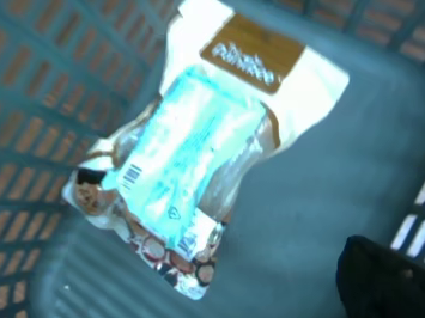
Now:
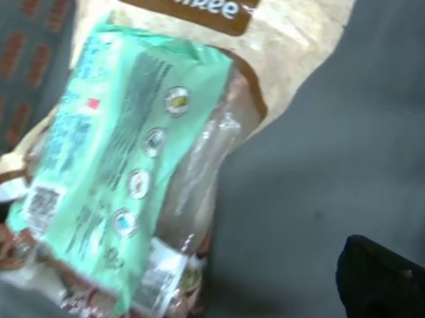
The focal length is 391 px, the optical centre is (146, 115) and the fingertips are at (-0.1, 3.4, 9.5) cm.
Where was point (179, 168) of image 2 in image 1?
[220, 169]
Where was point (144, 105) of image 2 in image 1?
[209, 126]
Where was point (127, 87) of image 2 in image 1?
[200, 113]
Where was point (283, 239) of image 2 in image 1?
[274, 226]
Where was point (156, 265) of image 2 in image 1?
[195, 225]
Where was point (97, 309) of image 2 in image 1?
[149, 248]
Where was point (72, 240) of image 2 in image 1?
[148, 200]
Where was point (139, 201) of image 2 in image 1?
[197, 182]
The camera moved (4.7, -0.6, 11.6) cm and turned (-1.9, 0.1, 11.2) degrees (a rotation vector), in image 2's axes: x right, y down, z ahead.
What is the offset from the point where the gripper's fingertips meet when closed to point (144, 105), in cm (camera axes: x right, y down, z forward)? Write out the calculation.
Match in image 1: (209, 126)
Lens distortion: small
Corrected for the turn = (209, 126) rotated by (1.9, -0.1, -11.2) degrees = (208, 101)
Shift in x = 208 - 144 = 64 px
Pixels from centre = 208 - 146 = 62 px
Depth = (focal length * move right - pixels from centre * move ahead) / shift = (391 * 4.7 - 62 * 11.6) / 64 = (1837.7 - 719.2) / 64 = 1118.5 / 64 = 17.5 cm
Right of the camera = (x - centre x) * depth / focal length = (144 - 146) * 17.5 / 391 = -0.1 cm
Down from the camera = (y - centre y) * depth / focal length = (105 - 115) * 17.5 / 391 = -0.4 cm
From the fingertips = (right, down, depth) - fingertips = (-0.1, -0.4, 17.5) - (-0.1, 3.4, 9.5) = (0.0, -3.8, 8.0) cm
Would closing now pinch that exact spot? no
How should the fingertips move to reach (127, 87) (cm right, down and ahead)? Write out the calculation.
Match in image 1: (200, 113)
Lens distortion: small
Corrected for the turn = (200, 113) rotated by (1.9, -0.1, -11.2) degrees = (197, 90)
Shift in x = 197 - 127 = 70 px
Pixels from centre = 197 - 146 = 51 px
Depth = (focal length * move right - pixels from centre * move ahead) / shift = (391 * 4.7 - 51 * 11.6) / 70 = (1837.7 - 591.6) / 70 = 1246.1 / 70 = 17.8 cm
Right of the camera = (x - centre x) * depth / focal length = (127 - 146) * 17.8 / 391 = -0.9 cm
Down from the camera = (y - centre y) * depth / focal length = (87 - 115) * 17.8 / 391 = -1.3 cm
From the fingertips = (right, down, depth) - fingertips = (-0.9, -1.3, 17.8) - (-0.1, 3.4, 9.5) = (-0.8, -4.7, 8.3) cm
Would closing now pinch that exact spot? no
